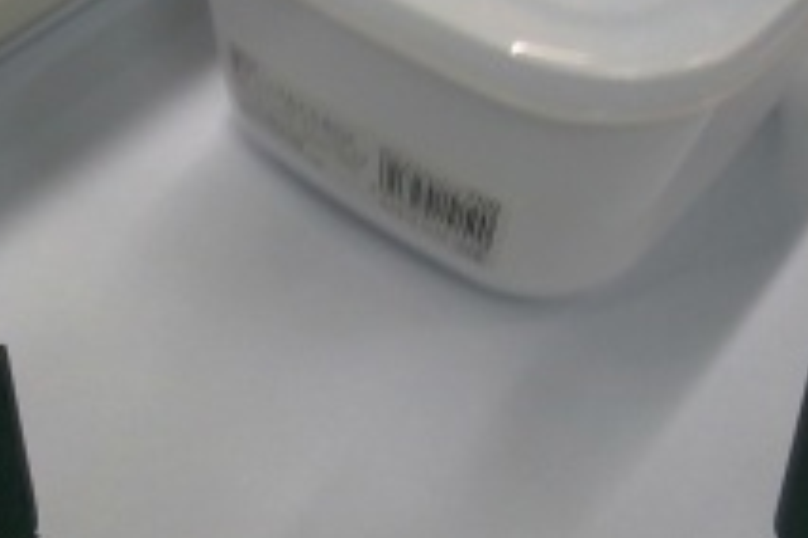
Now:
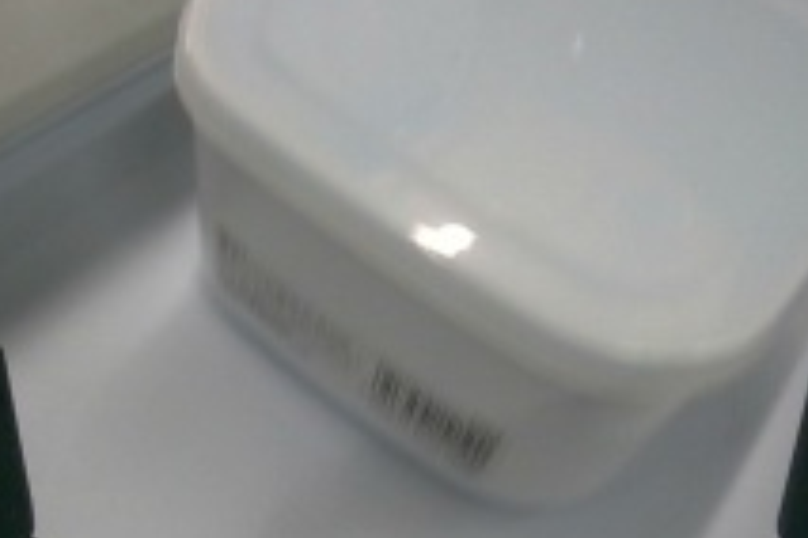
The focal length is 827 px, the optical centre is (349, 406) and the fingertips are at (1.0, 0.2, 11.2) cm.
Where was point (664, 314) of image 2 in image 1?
[648, 39]
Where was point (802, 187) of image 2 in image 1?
out of view
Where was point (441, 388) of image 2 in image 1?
[442, 164]
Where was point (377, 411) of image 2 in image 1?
[386, 208]
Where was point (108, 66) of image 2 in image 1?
out of view
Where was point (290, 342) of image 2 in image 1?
[303, 154]
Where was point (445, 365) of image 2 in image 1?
[439, 137]
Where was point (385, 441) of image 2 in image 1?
[398, 242]
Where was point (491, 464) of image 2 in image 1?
[496, 241]
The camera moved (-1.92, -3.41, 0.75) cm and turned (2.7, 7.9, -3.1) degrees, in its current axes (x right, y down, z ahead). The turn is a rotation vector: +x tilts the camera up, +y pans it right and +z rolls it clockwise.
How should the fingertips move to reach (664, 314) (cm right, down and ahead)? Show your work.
Match in image 1: (648, 39)
Lens distortion: small
Corrected for the turn = (648, 39) rotated by (-2.7, -7.9, 3.1) degrees = (537, 111)
Shift in y = 111 - 314 = -203 px
Pixels from centre = 111 - 406 = -295 px
Depth = (focal length · move down - pixels from centre · move ahead) / shift = (827 · (-3.41) - (-295) · 0.75) / (-203) = (-2820.07 - (-221.25)) / (-203) = -2598.82 / (-203) = 12.8 cm
Right of the camera = (x - centre x) · depth / focal length = (664 - 349) · 12.8 / 827 = 4.9 cm
Down from the camera = (y - centre y) · depth / focal length = (314 - 406) · 12.8 / 827 = -1.4 cm
Offset = (right, down, depth) - fingertips = (4.9, -1.4, 12.8) - (1.0, 0.2, 11.2) = (3.9, -1.6, 1.6) cm
Between the fingers? no
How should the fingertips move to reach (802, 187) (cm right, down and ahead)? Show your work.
Match in image 1: out of view, so can't triangulate
Depth by eye ≈ 14.0 cm
Right of the camera = (x - centre x) · depth / focal length = (802 - 349) · 14.0 / 827 = 7.7 cm
Down from the camera = (y - centre y) · depth / focal length = (187 - 406) · 14.0 / 827 = -3.7 cm
Offset = (right, down, depth) - fingertips = (7.7, -3.7, 14.0) - (1.0, 0.2, 11.2) = (6.7, -3.9, 2.8) cm
Between the fingers? no
